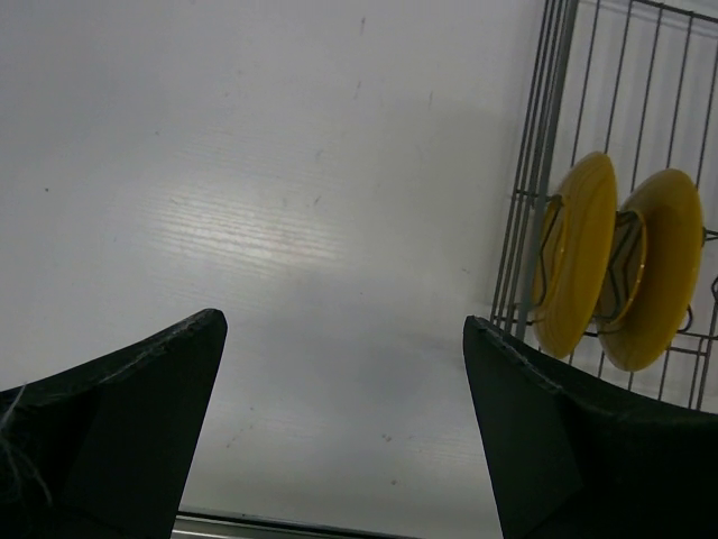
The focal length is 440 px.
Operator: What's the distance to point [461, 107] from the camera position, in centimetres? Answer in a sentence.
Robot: Measured from the camera, point [461, 107] is 38.7 cm away.
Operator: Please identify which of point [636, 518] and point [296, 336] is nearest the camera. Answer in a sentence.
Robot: Weighing point [636, 518] against point [296, 336] for camera distance, the nearer is point [636, 518].
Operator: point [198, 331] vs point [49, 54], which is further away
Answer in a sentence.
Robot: Out of point [198, 331] and point [49, 54], the one further from the camera is point [49, 54].
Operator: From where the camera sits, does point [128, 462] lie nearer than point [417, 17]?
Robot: yes
